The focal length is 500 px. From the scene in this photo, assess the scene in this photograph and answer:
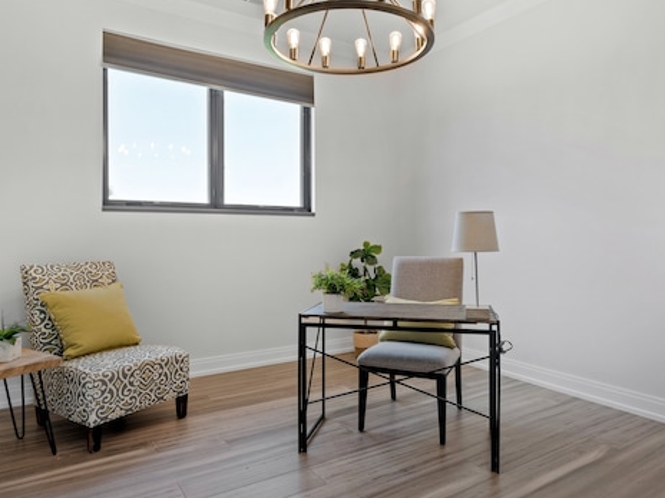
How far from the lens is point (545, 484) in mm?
2225

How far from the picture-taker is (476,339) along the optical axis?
171 inches

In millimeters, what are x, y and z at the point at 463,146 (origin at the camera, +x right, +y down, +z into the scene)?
(1156, -903, 4351)

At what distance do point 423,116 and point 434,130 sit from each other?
8.8 inches

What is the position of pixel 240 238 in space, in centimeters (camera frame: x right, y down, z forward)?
(-77, -9, 422)

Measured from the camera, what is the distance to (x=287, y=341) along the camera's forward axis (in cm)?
446

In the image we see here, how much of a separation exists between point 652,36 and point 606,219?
1162 mm

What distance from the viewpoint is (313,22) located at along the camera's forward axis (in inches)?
168

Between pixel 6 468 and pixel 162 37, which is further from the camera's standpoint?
pixel 162 37

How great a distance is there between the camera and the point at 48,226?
344cm

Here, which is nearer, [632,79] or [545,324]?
[632,79]

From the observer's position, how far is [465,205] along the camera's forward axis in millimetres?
4332

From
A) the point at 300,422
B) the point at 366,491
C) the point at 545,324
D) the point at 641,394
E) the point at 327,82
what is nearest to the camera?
the point at 366,491

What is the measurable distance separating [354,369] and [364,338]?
526mm

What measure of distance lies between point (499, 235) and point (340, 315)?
2.04m

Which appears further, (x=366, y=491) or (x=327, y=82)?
(x=327, y=82)

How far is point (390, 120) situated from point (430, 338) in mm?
2811

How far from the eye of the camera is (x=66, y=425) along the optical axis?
302 cm

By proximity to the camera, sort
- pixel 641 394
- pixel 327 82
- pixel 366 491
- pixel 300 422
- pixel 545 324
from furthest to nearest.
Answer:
pixel 327 82
pixel 545 324
pixel 641 394
pixel 300 422
pixel 366 491

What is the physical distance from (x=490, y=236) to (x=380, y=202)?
6.01 ft

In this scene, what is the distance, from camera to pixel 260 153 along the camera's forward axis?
4423 mm

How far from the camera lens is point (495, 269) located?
4.06m

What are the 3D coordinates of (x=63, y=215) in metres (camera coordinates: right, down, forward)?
(-1.86, -0.23, 3.50)
